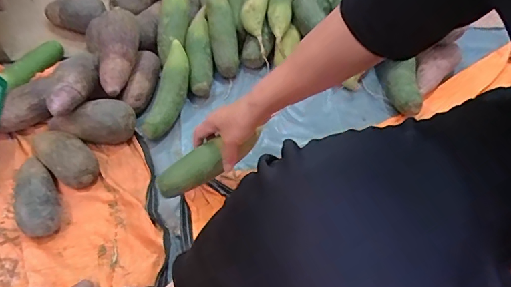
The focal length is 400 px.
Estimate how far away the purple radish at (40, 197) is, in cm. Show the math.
Opposite edges: (30, 156), (43, 237)
Real size ≈ 13.8 cm
Apparent size = sqrt((43 - 30)^2 + (237 - 156)^2) = 82 px
Distance from the camera = focal length * real size / apparent size = 400 * 13.8 / 82 = 67.3 cm
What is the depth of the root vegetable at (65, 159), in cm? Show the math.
Opposite edges: (41, 131), (92, 184)
Real size ≈ 13.1 cm
Apparent size = sqrt((92 - 41)^2 + (184 - 131)^2) = 74 px
Distance from the camera = focal length * real size / apparent size = 400 * 13.1 / 74 = 70.8 cm
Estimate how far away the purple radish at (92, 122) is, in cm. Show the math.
Opposite edges: (49, 121), (135, 126)
Real size ≈ 15.8 cm
Apparent size = sqrt((135 - 49)^2 + (126 - 121)^2) = 86 px
Distance from the camera = focal length * real size / apparent size = 400 * 15.8 / 86 = 73.5 cm
